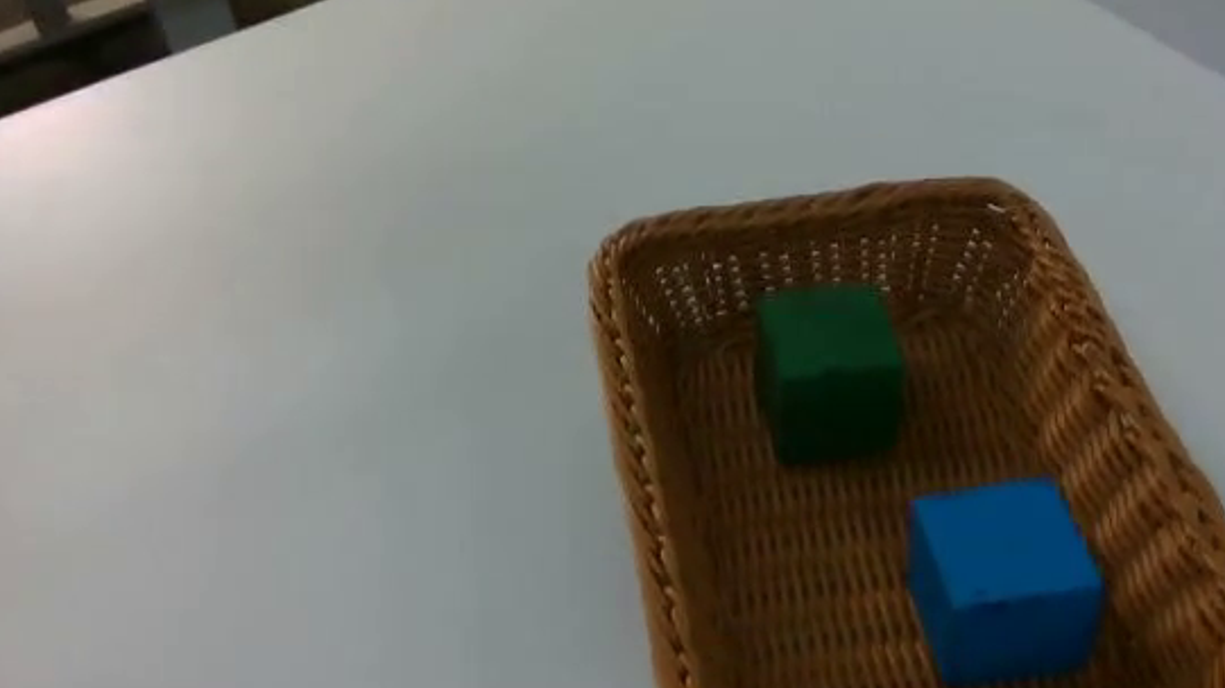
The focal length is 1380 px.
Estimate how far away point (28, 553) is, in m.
0.563
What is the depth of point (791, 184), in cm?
69.8
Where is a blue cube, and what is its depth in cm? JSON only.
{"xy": [1004, 571], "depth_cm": 45.6}
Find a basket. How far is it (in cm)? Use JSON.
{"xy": [773, 566], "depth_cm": 52.9}
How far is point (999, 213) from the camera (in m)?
0.585
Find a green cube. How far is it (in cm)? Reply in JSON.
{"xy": [827, 351], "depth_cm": 53.0}
